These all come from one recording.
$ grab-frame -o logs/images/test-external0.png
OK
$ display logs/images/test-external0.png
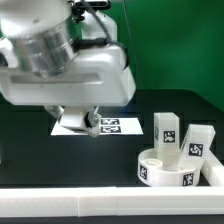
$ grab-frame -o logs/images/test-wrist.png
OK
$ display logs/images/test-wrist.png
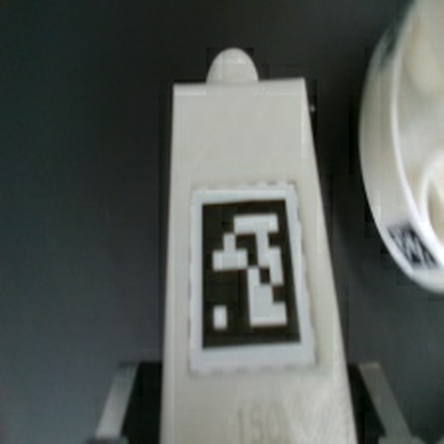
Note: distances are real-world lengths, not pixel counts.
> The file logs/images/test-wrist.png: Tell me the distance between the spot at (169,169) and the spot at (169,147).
0.7 cm
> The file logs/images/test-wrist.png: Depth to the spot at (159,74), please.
18.4 cm
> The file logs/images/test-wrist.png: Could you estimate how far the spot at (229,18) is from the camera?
19.1 cm
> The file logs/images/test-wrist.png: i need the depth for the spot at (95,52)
18.2 cm
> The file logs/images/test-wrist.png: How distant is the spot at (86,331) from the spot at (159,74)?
9.1 cm
